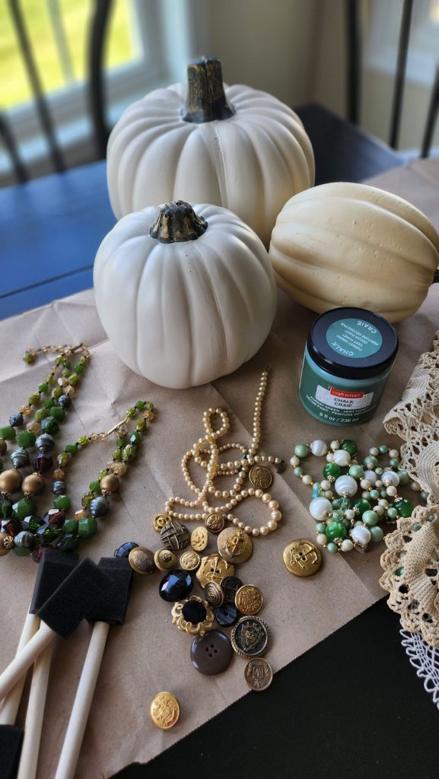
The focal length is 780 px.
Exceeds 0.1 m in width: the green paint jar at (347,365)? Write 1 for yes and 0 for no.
0

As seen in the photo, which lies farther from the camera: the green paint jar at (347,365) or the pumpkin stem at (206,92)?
pumpkin stem

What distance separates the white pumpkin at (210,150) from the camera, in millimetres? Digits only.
685

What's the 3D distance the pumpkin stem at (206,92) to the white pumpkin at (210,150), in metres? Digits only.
0.054

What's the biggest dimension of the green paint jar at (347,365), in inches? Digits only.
3.7

